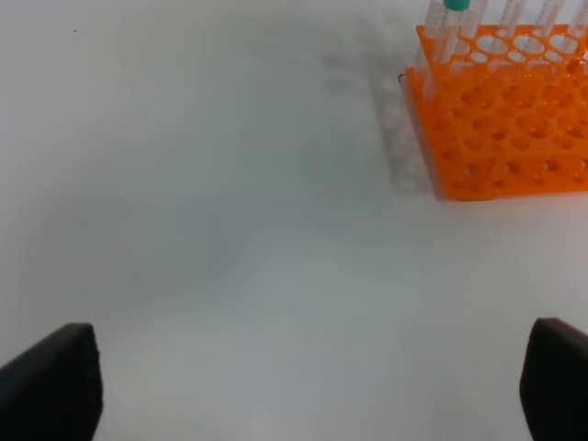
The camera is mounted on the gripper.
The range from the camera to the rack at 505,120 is 48.2 cm.
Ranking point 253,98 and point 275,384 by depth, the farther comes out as point 253,98.
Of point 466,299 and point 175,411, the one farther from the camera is point 466,299.
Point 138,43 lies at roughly 58.6 cm from the camera.
